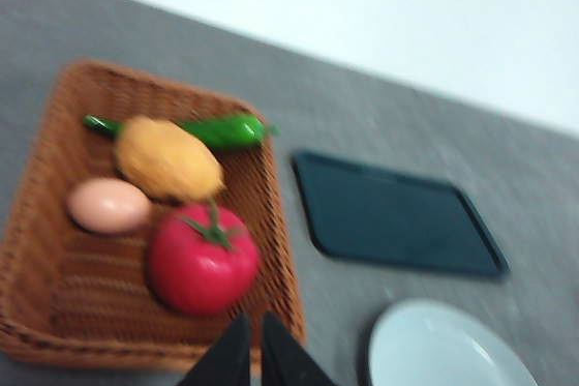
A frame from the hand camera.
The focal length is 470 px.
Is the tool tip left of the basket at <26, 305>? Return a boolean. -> False
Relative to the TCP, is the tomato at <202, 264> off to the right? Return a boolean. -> False
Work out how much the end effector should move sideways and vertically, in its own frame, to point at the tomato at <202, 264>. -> Left: 3.6 centimeters, down: 6.8 centimeters
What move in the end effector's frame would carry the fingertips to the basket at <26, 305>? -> Left: 13.9 centimeters, down: 8.1 centimeters, forward: 14.2 centimeters
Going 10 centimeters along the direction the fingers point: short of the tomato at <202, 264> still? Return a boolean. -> True
